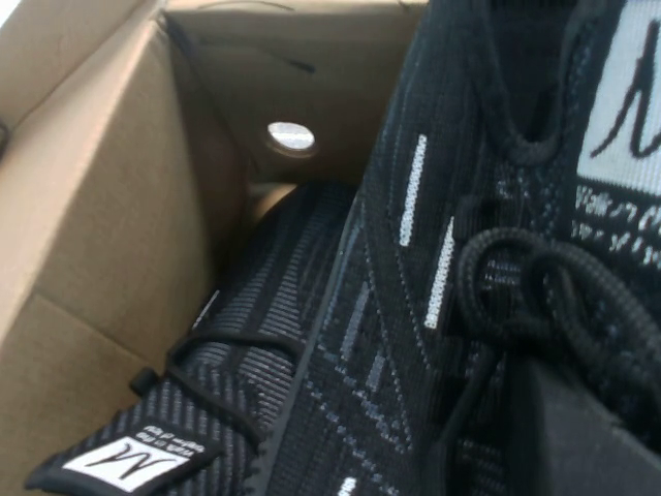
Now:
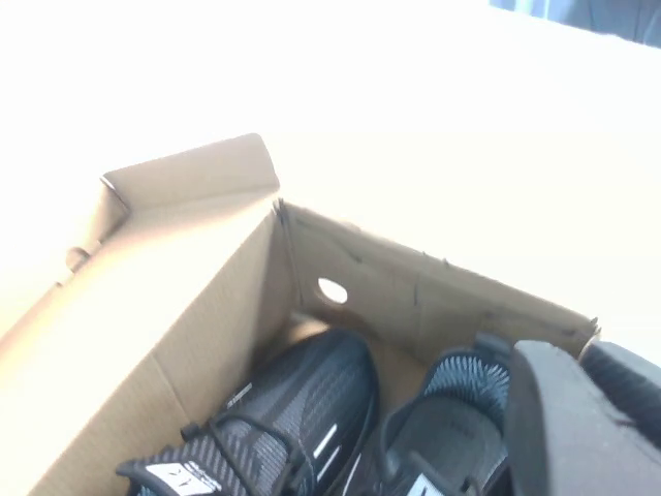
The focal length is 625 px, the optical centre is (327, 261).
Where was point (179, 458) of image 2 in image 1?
[127, 428]
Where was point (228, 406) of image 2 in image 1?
[193, 329]
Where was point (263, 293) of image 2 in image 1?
[196, 167]
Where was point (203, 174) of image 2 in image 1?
[54, 28]
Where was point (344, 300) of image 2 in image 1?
[311, 142]
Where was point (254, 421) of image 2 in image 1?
[231, 336]
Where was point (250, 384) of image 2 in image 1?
[217, 292]
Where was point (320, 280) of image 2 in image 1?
[271, 128]
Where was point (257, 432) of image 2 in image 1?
[240, 350]
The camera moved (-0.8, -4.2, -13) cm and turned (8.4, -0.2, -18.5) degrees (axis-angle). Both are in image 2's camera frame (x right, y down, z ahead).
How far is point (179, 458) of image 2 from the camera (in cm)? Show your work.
Same point in image 1: (127, 428)
Lens distortion: small
Corrected for the turn = (127, 428) rotated by (-8.4, 0.2, 18.5) degrees = (61, 452)
Parallax in x = 61 - 179 = -118 px
Pixels from centre = 61 - 327 = -266 px
Depth = (focal length · move right - pixels from centre · move ahead) / parallax = (625 · (-0.8) - (-266) · (-13)) / (-118) = (-500 - 3458) / (-118) = -3958 / (-118) = 33.5 cm
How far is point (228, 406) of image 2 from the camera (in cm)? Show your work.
Same point in image 1: (193, 329)
Lens distortion: small
Corrected for the turn = (193, 329) rotated by (-8.4, 0.2, 18.5) degrees = (163, 375)
Parallax in x = 163 - 228 = -65 px
Pixels from centre = 163 - 327 = -164 px
Depth = (focal length · move right - pixels from centre · move ahead) / parallax = (625 · (-0.8) - (-164) · (-13)) / (-65) = (-500 - 2132) / (-65) = -2632 / (-65) = 40.5 cm
